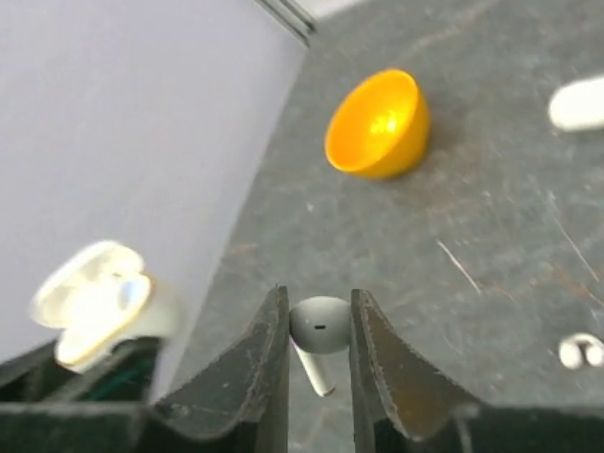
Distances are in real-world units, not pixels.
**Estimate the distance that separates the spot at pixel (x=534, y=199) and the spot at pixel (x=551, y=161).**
About 3.4cm

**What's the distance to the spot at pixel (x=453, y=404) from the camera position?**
About 7.5cm

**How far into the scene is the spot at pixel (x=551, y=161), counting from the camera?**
About 43.3cm

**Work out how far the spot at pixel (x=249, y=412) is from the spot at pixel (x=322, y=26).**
About 83.2cm

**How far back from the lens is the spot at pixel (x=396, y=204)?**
About 54.4cm

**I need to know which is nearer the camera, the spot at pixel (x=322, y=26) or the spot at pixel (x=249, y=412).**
The spot at pixel (x=249, y=412)

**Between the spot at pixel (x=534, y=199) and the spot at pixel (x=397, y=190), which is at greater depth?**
The spot at pixel (x=397, y=190)

